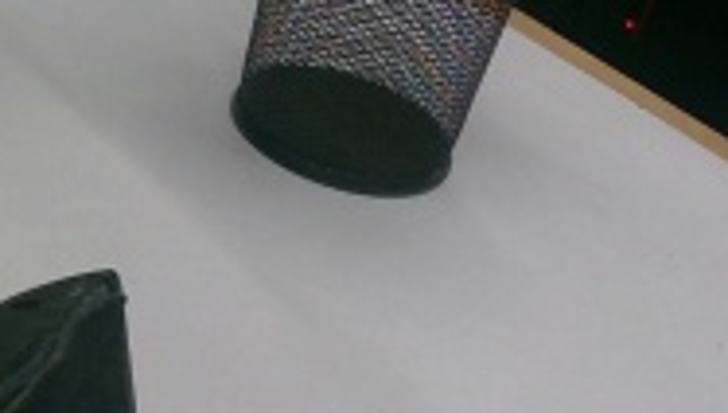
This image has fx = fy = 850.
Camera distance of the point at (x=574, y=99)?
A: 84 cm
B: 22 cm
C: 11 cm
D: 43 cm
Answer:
D
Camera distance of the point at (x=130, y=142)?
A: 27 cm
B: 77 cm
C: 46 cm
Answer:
A
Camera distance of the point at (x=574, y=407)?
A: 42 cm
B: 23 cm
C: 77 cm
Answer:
B
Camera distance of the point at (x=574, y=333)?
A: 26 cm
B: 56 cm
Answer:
A
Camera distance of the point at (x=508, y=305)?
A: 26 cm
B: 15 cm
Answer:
A
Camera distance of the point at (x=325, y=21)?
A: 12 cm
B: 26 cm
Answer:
B
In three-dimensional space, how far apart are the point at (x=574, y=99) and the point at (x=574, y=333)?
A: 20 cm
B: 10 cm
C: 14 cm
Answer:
A
